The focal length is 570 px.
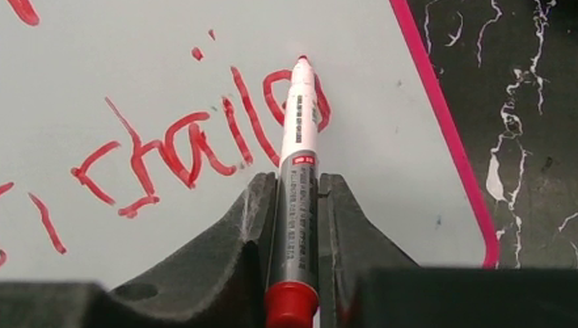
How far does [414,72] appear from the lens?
22.0 cm

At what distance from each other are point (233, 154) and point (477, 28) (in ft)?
0.658

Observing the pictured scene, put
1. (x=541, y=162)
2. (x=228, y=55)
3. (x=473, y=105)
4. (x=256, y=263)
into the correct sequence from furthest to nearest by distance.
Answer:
(x=473, y=105), (x=541, y=162), (x=228, y=55), (x=256, y=263)

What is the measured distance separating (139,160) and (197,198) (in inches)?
1.10

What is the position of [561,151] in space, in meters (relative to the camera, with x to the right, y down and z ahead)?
(0.148, -0.007, 0.298)

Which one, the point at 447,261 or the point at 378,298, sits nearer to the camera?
the point at 378,298

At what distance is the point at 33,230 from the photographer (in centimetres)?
24.8

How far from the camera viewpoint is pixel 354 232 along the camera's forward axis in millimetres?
100

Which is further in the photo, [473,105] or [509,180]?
[473,105]

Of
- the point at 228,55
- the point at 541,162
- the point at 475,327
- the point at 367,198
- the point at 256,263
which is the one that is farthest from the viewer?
the point at 541,162

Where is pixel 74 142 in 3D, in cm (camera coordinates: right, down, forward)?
(-8.5, -0.9, 23.2)

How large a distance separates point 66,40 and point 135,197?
68mm

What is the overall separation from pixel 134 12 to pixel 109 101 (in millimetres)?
37

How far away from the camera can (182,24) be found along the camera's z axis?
0.700 feet

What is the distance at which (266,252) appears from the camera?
0.116 m

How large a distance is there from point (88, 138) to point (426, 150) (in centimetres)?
13.7

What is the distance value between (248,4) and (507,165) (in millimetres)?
176

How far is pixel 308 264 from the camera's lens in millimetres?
115

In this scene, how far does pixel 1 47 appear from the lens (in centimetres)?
21.8

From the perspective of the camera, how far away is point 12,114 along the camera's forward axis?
228mm

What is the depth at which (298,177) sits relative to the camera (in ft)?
0.462

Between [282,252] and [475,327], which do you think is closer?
[475,327]

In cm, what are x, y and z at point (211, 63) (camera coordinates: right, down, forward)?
(-3.0, -3.9, 21.9)
